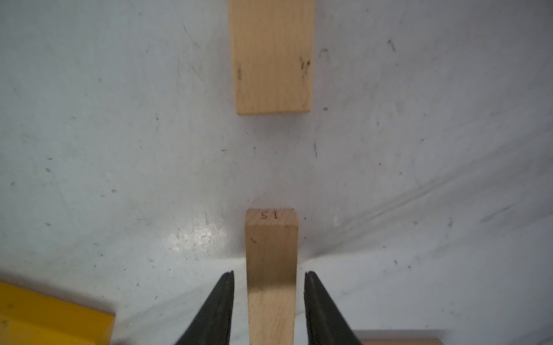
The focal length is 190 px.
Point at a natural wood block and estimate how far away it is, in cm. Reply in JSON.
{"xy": [271, 25], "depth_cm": 6.8}
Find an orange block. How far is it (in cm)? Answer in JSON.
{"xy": [68, 325], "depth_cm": 10.4}
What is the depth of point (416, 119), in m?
0.090
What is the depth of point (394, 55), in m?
0.083
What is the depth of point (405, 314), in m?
0.119
